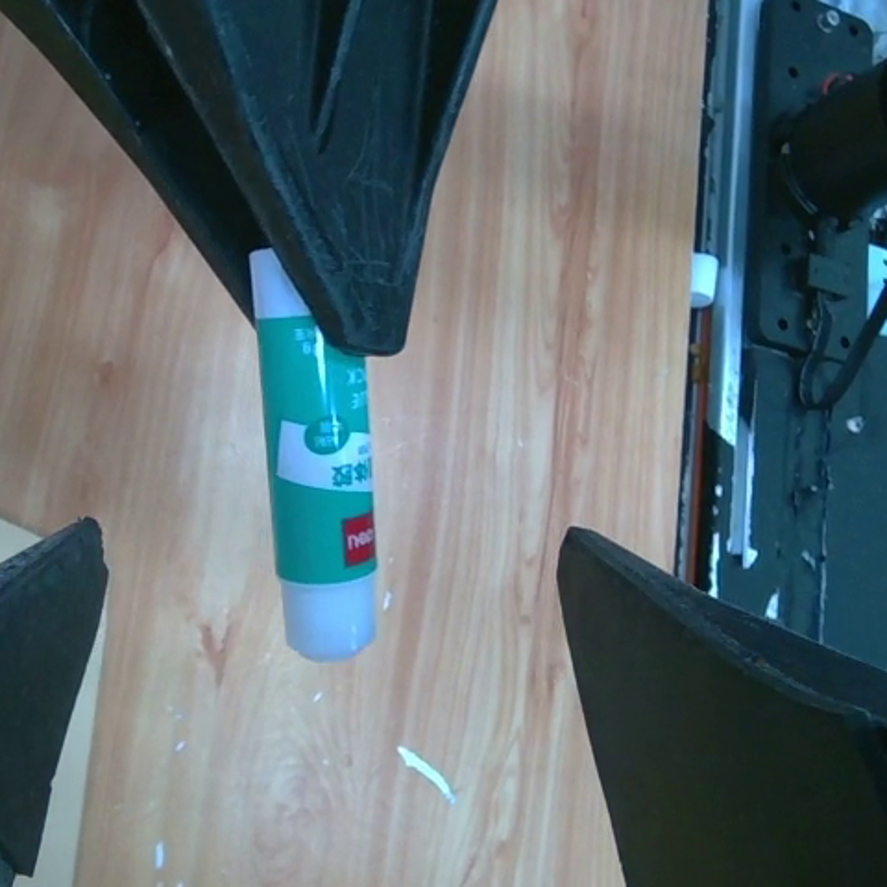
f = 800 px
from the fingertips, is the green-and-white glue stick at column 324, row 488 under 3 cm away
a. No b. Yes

b

